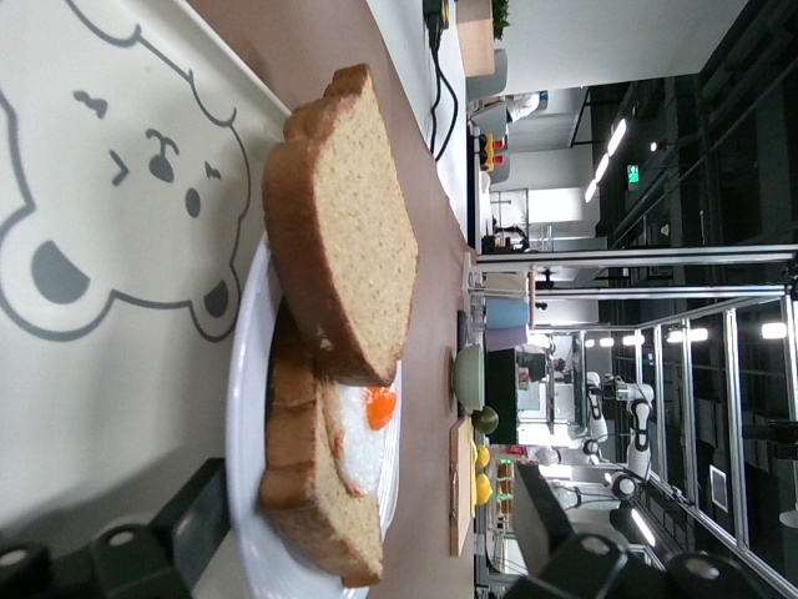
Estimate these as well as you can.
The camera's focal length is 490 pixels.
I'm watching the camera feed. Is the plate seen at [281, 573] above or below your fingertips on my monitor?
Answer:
below
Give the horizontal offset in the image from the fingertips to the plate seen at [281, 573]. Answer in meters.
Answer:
0.033 left
